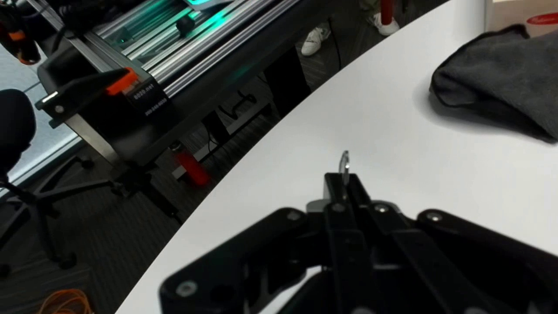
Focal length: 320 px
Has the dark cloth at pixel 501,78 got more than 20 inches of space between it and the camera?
no
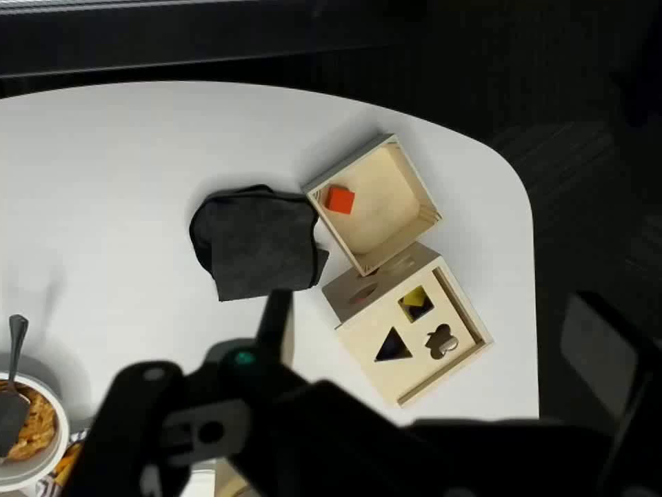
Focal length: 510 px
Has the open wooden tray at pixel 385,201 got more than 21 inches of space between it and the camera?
yes
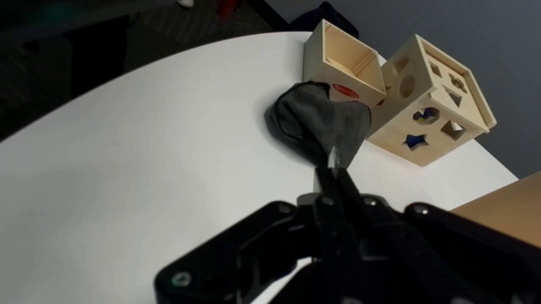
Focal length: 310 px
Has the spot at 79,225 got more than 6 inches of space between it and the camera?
yes
